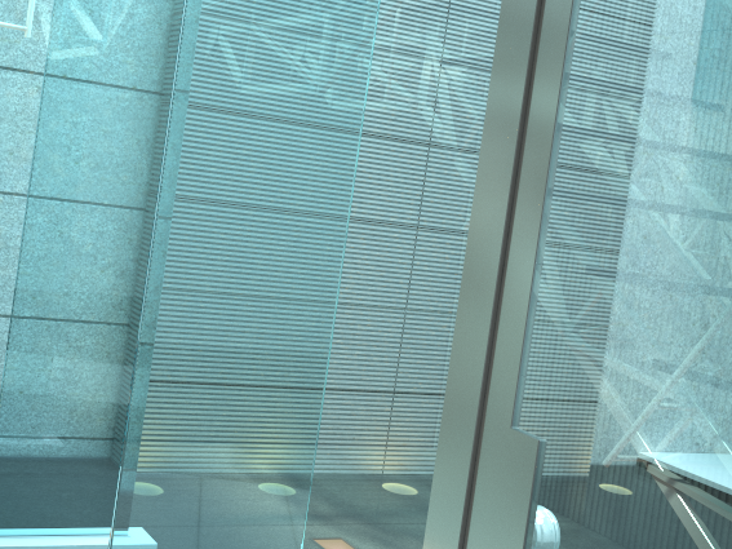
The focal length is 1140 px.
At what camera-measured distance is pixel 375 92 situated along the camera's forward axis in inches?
53.0

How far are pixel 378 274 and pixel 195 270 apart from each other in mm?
553

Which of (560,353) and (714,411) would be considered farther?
(560,353)

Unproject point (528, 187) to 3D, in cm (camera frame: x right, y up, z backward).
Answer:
(15, 8, -108)

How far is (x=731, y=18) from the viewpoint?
882 mm

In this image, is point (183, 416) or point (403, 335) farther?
point (183, 416)

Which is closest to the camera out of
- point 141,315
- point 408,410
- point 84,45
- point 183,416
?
point 408,410

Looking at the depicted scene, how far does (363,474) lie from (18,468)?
1.53 meters

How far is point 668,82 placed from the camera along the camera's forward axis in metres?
0.93

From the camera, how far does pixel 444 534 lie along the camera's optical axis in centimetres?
114

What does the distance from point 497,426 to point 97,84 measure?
1.53 metres

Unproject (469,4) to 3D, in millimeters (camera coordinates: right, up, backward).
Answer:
(108, 283, -1192)

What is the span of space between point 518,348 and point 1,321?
2.10 meters

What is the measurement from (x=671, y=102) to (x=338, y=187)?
55 cm

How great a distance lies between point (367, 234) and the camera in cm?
134

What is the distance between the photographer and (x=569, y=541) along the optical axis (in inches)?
39.2

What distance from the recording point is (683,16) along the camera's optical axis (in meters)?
0.92

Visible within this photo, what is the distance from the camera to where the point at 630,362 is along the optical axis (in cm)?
95

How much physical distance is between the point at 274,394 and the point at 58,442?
0.99 meters

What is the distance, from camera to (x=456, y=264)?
3.86 feet

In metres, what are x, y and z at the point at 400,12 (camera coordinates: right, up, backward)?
(0.04, 0.30, -1.31)

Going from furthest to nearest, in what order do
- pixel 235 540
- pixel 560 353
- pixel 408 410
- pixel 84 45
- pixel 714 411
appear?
1. pixel 84 45
2. pixel 235 540
3. pixel 408 410
4. pixel 560 353
5. pixel 714 411

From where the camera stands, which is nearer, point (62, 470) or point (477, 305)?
point (477, 305)
